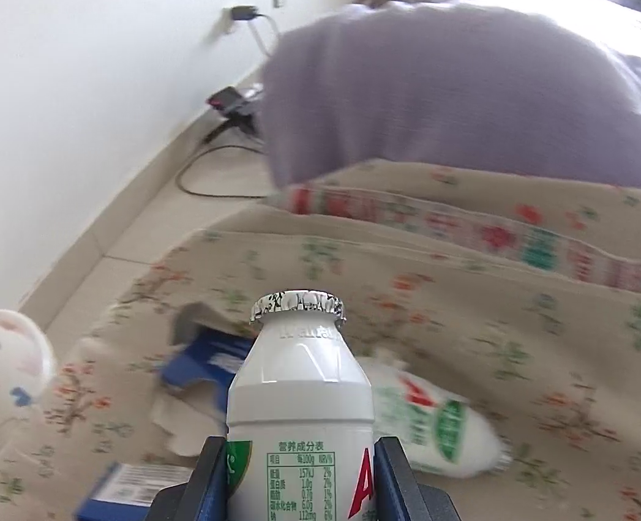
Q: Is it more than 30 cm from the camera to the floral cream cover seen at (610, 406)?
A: no
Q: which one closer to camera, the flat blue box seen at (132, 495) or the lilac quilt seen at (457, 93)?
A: the flat blue box
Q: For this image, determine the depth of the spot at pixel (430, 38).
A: around 22.0 cm
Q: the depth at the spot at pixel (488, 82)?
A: around 20.7 cm
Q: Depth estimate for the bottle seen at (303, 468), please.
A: around 8.8 cm
